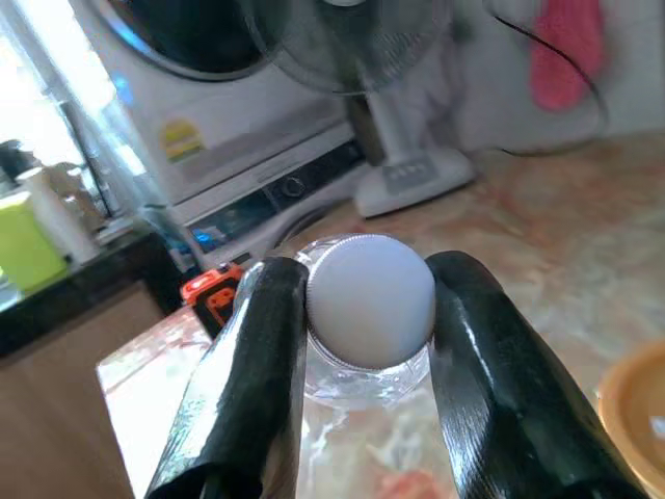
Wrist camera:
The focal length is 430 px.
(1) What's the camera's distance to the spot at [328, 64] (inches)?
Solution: That's 29.7 in.
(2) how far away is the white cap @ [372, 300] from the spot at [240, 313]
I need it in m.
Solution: Estimated: 0.027 m.
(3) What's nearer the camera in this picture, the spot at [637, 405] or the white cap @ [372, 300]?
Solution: The white cap @ [372, 300] is closer.
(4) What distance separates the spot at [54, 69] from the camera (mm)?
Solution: Its depth is about 1220 mm.
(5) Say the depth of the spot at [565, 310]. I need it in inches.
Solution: Roughly 15.7 in.
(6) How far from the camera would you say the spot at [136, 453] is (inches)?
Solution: 17.9 in or so.
